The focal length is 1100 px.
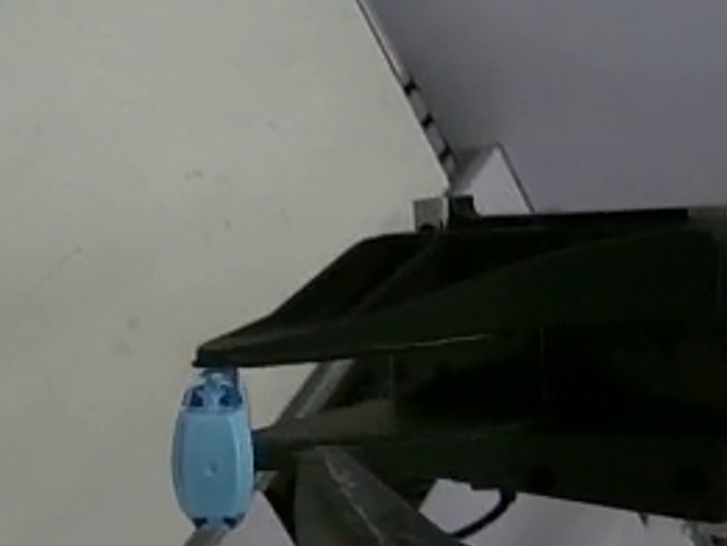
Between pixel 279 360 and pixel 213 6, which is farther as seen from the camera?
pixel 213 6

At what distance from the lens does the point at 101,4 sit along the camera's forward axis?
0.58 meters

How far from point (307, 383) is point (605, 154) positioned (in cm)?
32.5

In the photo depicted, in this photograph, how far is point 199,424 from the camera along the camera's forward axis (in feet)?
0.62

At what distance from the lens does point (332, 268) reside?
1.024 feet

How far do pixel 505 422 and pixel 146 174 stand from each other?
354 mm

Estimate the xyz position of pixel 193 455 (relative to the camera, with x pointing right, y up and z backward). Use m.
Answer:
(-0.030, -0.032, -0.190)

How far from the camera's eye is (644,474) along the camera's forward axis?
0.27 metres

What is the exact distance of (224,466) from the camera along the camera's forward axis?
0.625 feet

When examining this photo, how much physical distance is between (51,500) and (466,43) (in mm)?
497

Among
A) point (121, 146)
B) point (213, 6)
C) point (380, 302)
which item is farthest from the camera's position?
point (213, 6)

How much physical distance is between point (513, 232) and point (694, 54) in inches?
21.71

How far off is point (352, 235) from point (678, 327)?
46.6cm

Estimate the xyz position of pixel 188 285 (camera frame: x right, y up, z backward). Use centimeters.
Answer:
(-9.6, -0.7, -59.8)

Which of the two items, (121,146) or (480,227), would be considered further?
(121,146)

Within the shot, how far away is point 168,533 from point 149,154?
20.4cm

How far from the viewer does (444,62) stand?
0.86m

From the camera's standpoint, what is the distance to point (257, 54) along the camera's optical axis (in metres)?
0.69

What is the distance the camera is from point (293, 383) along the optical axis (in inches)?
25.78

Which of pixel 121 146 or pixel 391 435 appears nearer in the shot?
pixel 391 435

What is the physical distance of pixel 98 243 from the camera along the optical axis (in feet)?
1.80

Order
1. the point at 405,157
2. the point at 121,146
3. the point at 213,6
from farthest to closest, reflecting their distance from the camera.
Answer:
the point at 405,157
the point at 213,6
the point at 121,146

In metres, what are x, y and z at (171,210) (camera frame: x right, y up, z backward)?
(-0.106, 0.035, -0.599)
